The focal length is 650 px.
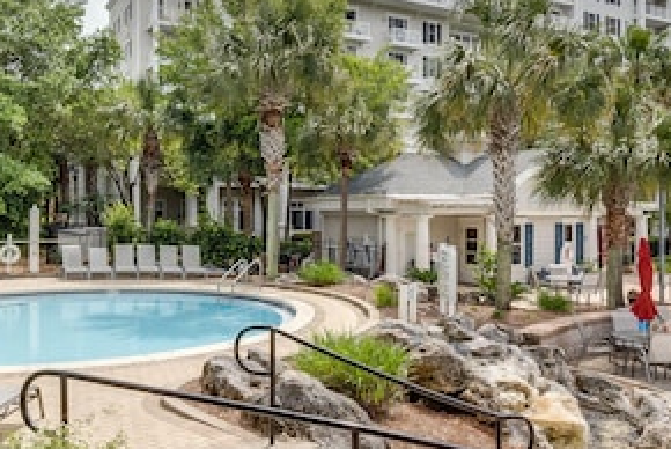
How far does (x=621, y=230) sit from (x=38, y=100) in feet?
68.3

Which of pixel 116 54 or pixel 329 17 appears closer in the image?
pixel 329 17

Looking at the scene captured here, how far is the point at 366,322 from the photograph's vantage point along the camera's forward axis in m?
14.1

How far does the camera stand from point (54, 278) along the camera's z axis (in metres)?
20.3

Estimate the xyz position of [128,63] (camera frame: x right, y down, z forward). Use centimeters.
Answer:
(-1319, -1022, 3991)

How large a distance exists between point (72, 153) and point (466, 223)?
18538mm

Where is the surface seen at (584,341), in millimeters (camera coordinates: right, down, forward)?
(5478, 2575, 14786)

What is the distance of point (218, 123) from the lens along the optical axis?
23325 millimetres

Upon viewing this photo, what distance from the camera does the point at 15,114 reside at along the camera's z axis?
22104 mm

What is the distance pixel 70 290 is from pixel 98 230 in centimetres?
904

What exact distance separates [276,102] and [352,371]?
43.6 feet

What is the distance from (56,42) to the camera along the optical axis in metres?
25.0

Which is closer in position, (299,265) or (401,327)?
(401,327)

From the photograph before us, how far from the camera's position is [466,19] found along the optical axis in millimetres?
16148

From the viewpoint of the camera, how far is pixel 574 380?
11.7 m

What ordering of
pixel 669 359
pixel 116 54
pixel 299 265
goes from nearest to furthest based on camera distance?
pixel 669 359 < pixel 299 265 < pixel 116 54

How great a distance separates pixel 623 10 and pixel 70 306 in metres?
48.9

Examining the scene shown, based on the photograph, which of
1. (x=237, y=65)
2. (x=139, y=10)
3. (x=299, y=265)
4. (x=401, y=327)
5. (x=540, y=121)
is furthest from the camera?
(x=139, y=10)

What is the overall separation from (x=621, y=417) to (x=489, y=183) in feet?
45.9

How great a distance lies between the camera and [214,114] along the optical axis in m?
23.3

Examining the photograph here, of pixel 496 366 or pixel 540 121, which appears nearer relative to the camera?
pixel 496 366

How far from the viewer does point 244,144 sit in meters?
23.3

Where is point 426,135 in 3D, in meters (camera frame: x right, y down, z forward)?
(2.25, -2.26, 16.38)
